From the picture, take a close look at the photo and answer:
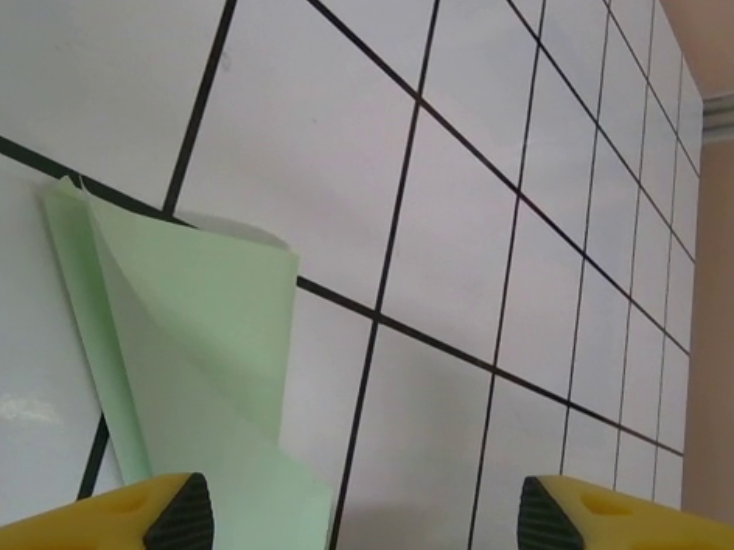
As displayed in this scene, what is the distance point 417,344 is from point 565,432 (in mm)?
171

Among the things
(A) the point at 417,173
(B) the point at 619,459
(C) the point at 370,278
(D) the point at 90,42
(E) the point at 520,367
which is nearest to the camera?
(D) the point at 90,42

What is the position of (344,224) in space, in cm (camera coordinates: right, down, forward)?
(-0.9, -1.9, 23.3)

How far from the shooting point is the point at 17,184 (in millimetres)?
145

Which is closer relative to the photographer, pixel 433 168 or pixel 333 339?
pixel 333 339

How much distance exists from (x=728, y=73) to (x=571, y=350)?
0.483 meters

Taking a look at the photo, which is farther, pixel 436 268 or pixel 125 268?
pixel 436 268

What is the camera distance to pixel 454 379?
0.289 m

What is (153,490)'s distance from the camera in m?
0.083

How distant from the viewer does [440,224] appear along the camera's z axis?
0.930 feet

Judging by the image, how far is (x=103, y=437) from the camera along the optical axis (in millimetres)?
159

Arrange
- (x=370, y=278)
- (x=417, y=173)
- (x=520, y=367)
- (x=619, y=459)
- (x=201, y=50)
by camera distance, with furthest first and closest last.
(x=619, y=459), (x=520, y=367), (x=417, y=173), (x=370, y=278), (x=201, y=50)

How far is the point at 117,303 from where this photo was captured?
16.3 cm

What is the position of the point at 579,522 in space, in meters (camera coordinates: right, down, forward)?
(0.025, 0.030, 0.073)

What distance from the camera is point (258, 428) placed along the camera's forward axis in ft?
0.641

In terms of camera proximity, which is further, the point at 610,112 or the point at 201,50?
the point at 610,112

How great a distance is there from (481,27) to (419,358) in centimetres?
17.5

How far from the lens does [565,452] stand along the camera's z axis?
0.384m

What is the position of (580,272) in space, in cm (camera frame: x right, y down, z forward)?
(14.2, -0.1, 41.1)

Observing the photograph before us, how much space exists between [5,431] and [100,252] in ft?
0.160

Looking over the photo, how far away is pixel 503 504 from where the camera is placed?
321 millimetres

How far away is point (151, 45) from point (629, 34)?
45.3 centimetres

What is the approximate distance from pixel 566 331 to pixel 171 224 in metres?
0.285
